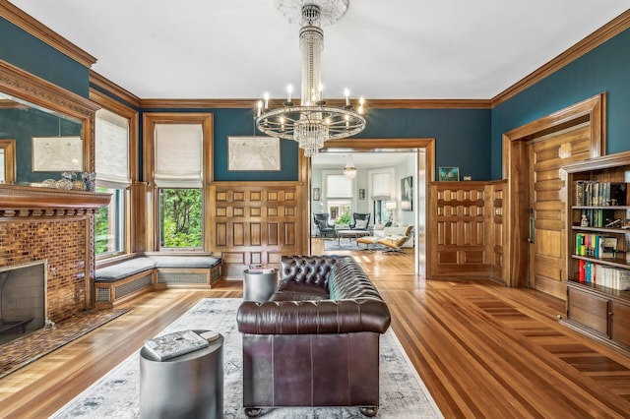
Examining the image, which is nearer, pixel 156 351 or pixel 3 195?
pixel 156 351

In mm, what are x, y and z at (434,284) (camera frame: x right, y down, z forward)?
(2085, 1313, 5742)

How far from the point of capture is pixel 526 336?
346 cm

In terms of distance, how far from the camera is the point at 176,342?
2.03 meters

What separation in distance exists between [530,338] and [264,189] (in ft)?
14.8

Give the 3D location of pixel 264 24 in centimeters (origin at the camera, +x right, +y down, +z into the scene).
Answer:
(-55, -200, 356)

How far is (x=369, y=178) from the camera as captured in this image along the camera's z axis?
46.8 ft

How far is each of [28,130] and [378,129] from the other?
5045 mm

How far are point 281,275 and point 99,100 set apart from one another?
154 inches

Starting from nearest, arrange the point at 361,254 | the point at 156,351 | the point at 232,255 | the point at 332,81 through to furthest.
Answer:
1. the point at 156,351
2. the point at 332,81
3. the point at 232,255
4. the point at 361,254

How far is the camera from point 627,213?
3.32m

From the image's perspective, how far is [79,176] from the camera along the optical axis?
161 inches

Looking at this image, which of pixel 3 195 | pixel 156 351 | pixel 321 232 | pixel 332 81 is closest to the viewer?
pixel 156 351

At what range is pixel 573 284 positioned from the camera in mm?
3686

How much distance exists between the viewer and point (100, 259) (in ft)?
16.8

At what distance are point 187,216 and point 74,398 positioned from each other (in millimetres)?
4095

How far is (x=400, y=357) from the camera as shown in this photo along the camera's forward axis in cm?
300

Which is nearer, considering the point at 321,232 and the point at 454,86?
the point at 454,86

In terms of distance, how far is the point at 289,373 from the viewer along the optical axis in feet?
6.88

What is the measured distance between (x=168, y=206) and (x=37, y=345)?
10.8 ft

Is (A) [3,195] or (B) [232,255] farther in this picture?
(B) [232,255]

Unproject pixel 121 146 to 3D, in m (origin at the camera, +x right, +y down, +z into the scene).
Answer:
(-3.32, -1.09, 5.65)

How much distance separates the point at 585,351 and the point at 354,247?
305 inches
